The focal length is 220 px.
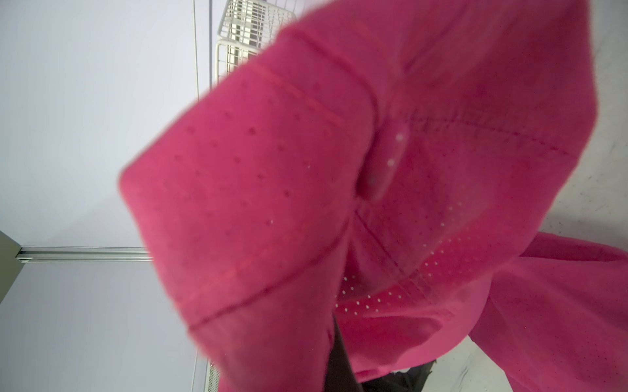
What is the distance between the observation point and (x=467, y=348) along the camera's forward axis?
35.2 cm

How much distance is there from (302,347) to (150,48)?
0.427m

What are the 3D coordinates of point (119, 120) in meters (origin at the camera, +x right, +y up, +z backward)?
(-0.346, 0.120, -0.399)

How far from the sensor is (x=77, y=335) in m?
0.590

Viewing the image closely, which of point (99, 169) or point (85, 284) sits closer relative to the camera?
point (99, 169)

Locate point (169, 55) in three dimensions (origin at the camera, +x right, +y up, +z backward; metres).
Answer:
(-0.215, 0.194, -0.337)

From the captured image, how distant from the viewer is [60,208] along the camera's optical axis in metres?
0.540

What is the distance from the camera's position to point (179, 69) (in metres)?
0.353

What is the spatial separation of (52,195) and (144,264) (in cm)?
31.9

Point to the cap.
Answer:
[306,203]

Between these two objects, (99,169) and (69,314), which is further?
(69,314)

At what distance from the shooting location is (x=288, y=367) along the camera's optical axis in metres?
0.063

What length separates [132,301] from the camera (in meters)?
0.667

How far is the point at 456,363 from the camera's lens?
0.366 metres

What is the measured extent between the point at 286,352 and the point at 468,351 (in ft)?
1.424

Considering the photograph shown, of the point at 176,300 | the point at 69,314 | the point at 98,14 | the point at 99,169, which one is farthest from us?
the point at 69,314

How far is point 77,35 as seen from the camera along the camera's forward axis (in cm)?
30.2

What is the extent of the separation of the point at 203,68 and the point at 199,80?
0.022m
